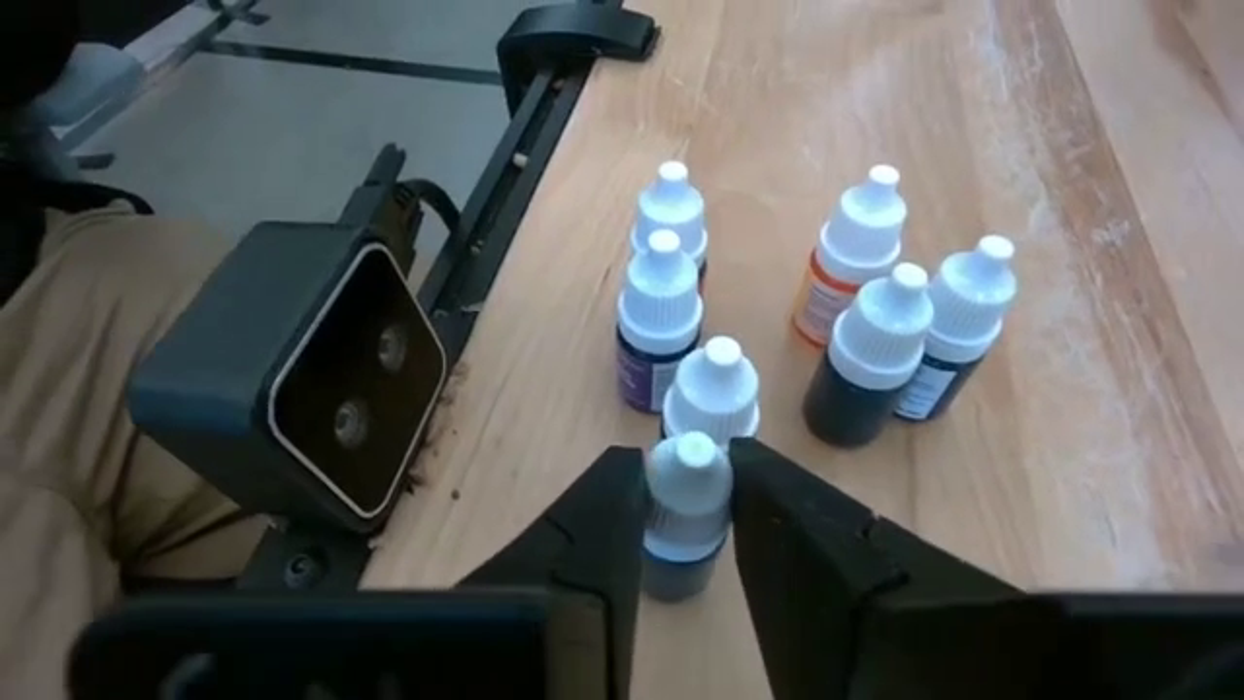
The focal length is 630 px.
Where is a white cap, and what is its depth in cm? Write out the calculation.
Pixel: (883, 323)
Edge pixels: (864, 388), (900, 262)
Size in the image = sqrt((900 - 864)^2 + (388 - 262)^2) = 131 px
True size ≈ 2.5 cm
Depth = focal length * true size / size in the image = 630 * 2.5 / 131 = 12.0 cm
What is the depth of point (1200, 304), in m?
0.17
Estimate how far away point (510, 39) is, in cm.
25.4
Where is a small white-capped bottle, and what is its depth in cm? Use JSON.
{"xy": [858, 249], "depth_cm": 13.7}
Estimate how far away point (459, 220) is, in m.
0.20
